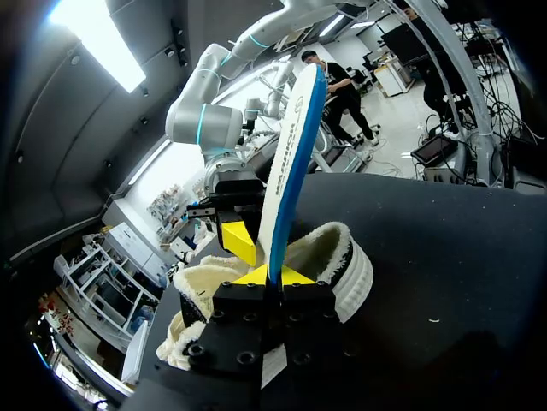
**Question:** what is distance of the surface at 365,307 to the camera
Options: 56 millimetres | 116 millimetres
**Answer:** 116 millimetres

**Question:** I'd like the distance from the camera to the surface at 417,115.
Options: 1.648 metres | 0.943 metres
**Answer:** 1.648 metres

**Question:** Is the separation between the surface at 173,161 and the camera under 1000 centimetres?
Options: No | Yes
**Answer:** Yes

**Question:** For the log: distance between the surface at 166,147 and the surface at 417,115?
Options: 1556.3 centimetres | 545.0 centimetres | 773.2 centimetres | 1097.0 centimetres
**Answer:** 545.0 centimetres

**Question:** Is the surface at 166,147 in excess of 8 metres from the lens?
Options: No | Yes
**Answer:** No

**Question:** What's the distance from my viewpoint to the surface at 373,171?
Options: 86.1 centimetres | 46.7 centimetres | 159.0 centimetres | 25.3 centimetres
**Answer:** 159.0 centimetres

